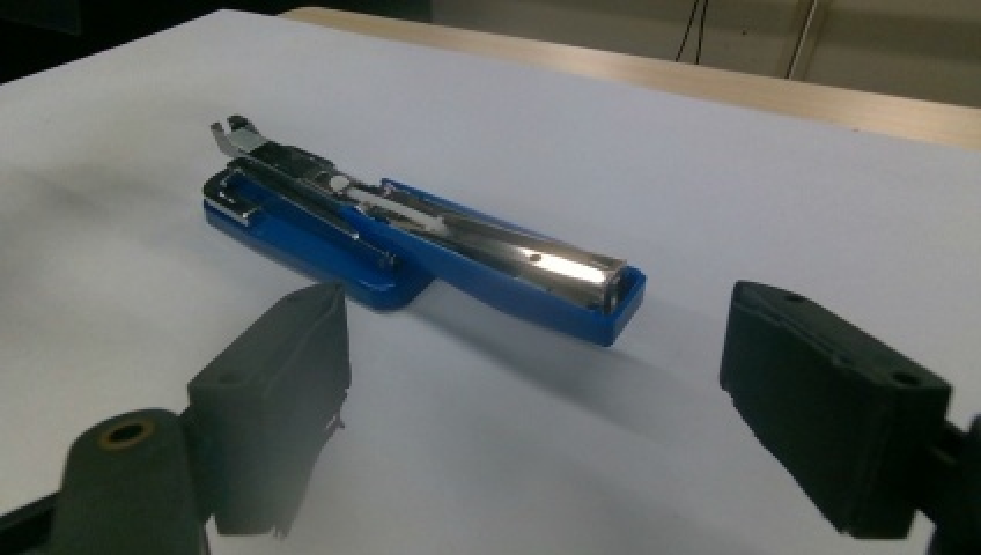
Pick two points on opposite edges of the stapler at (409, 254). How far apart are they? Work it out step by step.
True span ~ 4.6 cm
Opposite edges: (389, 309), (433, 195)
Span in the image = sqrt((433 - 389)**2 + (309 - 195)**2) = 122 px
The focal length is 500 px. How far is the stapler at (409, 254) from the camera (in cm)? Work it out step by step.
Depth = focal length * true span / span in the image = 500 * 4.6 / 122 = 18.9 cm
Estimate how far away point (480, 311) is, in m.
0.190
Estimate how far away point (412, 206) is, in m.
0.188
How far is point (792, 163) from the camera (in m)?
0.244
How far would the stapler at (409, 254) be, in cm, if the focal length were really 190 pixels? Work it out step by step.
Depth = focal length * true span / span in the image = 190 * 4.6 / 122 = 7.2 cm
